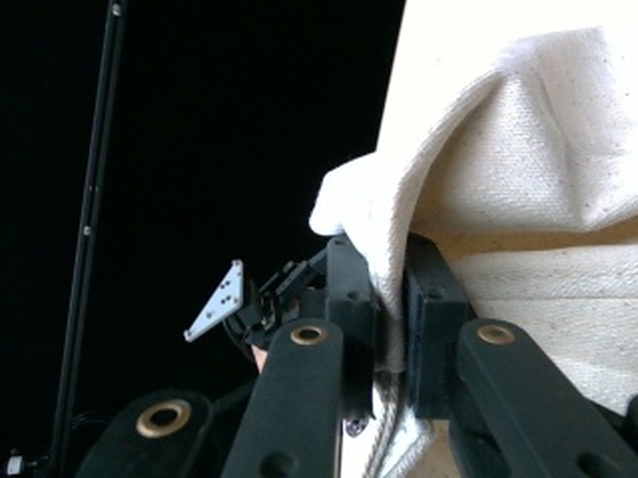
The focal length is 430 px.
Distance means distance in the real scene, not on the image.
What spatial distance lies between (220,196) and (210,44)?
40.3 cm

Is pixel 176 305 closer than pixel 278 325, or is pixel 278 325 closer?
pixel 278 325

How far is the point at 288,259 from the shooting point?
1.38 meters

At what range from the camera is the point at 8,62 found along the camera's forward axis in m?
0.99

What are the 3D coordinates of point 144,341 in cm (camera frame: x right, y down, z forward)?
(-49.1, 29.0, 124.3)

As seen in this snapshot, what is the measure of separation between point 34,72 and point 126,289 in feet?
1.84

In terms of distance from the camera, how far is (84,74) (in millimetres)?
1046

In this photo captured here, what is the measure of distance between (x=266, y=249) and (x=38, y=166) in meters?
0.62

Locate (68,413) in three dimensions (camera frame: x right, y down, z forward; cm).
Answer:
(-67.1, 47.0, 118.7)

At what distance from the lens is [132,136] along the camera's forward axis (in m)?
1.12

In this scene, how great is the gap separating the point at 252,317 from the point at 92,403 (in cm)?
103.4

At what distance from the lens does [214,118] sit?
120.1cm

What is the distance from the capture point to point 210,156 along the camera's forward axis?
3.997ft

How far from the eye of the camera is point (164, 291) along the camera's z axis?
123.7 cm

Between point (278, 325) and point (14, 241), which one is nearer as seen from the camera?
point (278, 325)

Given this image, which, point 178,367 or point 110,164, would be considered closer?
point 110,164

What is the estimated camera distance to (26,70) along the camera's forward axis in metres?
1.00
